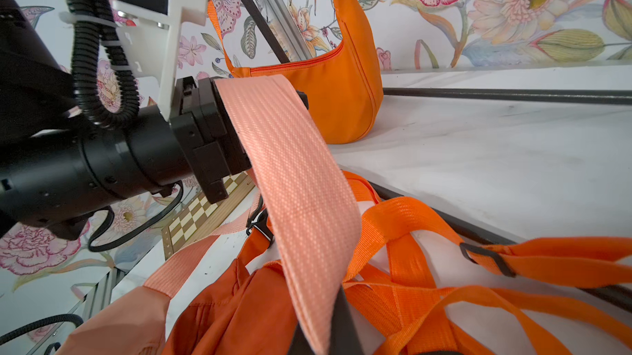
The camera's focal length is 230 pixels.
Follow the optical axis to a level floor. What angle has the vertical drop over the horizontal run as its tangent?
38°.

